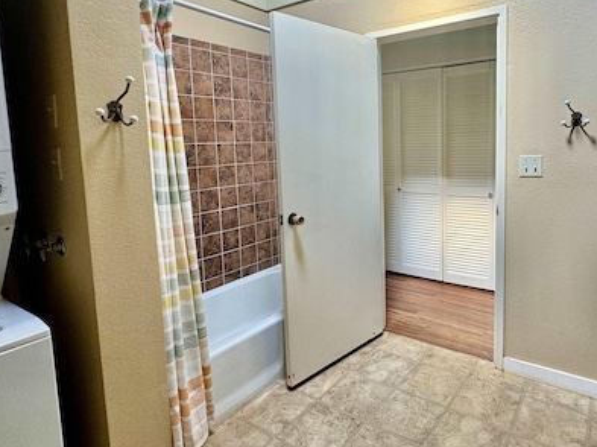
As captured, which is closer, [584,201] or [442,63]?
[584,201]

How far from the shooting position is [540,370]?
6.56 feet

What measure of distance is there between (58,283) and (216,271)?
1.10 meters

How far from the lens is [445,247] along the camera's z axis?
336 cm

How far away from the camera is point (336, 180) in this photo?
2.21m

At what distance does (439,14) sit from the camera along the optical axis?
1.95m

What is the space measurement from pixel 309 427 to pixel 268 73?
86.8 inches

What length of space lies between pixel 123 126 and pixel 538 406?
2.15 meters

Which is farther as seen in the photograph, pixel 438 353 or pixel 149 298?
pixel 438 353

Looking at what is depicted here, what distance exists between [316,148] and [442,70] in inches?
66.5

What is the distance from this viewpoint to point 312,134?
206 cm

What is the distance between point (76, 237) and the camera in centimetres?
140

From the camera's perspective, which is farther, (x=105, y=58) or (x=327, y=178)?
(x=327, y=178)

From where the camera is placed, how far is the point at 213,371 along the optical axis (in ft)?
6.61

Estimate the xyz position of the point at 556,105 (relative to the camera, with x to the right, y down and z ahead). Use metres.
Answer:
(1.24, -0.56, 1.67)

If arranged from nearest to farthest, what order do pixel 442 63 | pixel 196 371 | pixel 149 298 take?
pixel 149 298
pixel 196 371
pixel 442 63

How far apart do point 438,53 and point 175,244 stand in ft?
8.47

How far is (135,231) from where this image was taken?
1.44 m

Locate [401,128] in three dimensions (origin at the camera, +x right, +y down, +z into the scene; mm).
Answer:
(956, -873, 3399)

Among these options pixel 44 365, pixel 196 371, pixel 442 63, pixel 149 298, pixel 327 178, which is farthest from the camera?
pixel 442 63

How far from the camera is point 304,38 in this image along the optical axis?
1946 mm

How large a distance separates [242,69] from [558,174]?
6.59 ft

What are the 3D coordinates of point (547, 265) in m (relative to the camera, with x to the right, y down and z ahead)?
(1.28, 0.21, 1.86)
